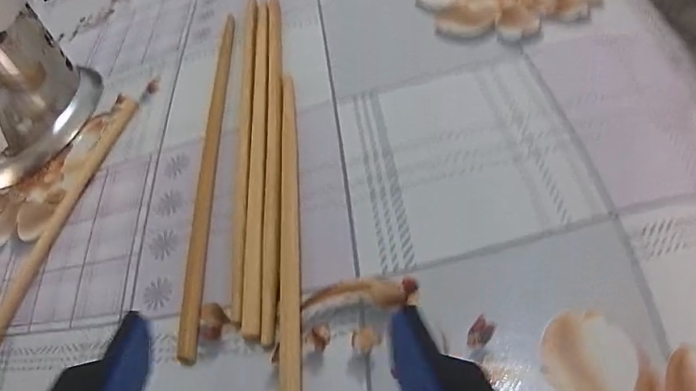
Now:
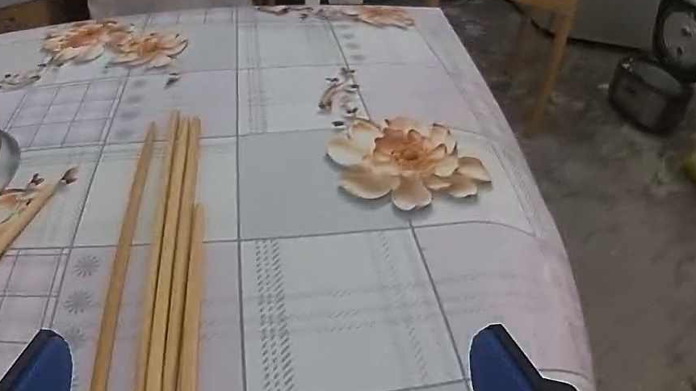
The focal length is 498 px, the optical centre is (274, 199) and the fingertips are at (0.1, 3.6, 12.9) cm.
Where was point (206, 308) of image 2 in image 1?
[305, 180]
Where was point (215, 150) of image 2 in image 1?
[298, 23]
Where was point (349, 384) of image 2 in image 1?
[476, 236]
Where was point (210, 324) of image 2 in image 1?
[311, 195]
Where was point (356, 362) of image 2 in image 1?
[482, 210]
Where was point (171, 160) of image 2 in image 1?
[253, 43]
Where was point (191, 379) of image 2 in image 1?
[293, 259]
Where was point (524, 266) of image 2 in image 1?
[656, 80]
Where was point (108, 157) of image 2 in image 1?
[189, 59]
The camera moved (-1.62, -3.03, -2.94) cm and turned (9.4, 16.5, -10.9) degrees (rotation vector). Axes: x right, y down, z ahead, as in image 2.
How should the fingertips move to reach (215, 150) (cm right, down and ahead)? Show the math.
In image 1: (298, 23)
Lens distortion: too large to triangulate
Depth ≈ 33.4 cm
Right of the camera = (x - centre x) × depth / focal length = (215 - 274) × 33.4 / 498 = -4.0 cm
Down from the camera = (y - centre y) × depth / focal length = (150 - 199) × 33.4 / 498 = -3.3 cm
From the fingertips = (right, down, depth) - fingertips = (-4.0, -3.3, 33.4) - (0.1, 3.6, 12.9) = (-4.1, -6.9, 20.5) cm
Between the fingers? no
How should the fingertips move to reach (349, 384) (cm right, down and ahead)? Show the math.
In image 1: (476, 236)
Lens distortion: too large to triangulate
Depth ≈ 20.4 cm
Right of the camera ≈ 3.3 cm
Down from the camera ≈ 8.1 cm
From the fingertips = (right, down, depth) - fingertips = (3.3, 8.1, 20.4) - (0.1, 3.6, 12.9) = (3.2, 4.5, 7.5) cm
Between the fingers? no
